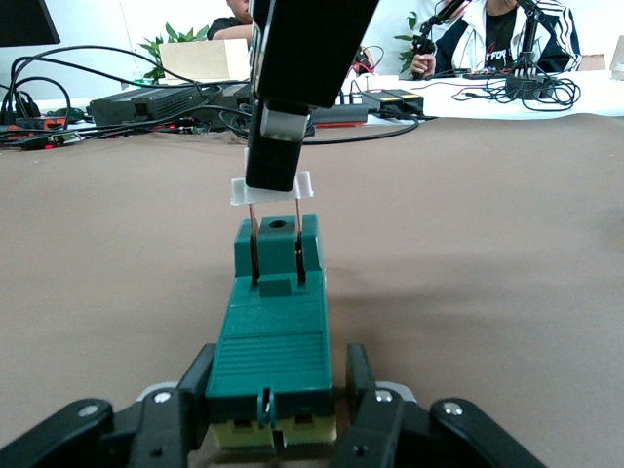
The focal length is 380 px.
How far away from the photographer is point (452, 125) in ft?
1.870

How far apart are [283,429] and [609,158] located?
452mm

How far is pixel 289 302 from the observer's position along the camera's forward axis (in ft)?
0.532

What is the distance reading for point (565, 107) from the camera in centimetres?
68.5

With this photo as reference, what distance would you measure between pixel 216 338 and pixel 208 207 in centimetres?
17.8

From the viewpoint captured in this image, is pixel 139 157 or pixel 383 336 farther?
pixel 139 157

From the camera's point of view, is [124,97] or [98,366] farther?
[124,97]

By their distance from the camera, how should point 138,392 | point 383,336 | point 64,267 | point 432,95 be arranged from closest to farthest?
point 138,392 → point 383,336 → point 64,267 → point 432,95

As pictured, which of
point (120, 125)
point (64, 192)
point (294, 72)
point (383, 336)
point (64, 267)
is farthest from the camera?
point (120, 125)

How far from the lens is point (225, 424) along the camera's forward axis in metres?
0.126

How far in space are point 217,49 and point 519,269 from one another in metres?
1.008

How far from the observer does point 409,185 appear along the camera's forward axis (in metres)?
0.362

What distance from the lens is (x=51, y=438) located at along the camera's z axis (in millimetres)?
95

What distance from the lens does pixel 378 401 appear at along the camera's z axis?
0.113 metres

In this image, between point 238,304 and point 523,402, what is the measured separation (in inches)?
4.80

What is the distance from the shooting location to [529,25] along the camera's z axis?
1.151 metres

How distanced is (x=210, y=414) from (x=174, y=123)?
0.585m

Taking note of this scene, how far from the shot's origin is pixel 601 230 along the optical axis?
0.264 m

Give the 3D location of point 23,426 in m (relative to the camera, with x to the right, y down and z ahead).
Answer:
(-0.117, 0.076, 0.151)

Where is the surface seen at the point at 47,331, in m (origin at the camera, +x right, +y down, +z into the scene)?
(-0.145, 0.050, 0.202)

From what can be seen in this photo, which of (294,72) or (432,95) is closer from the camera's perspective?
(294,72)

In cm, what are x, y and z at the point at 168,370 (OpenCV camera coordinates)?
(-6.8, 6.1, 17.3)

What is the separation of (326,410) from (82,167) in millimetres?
492
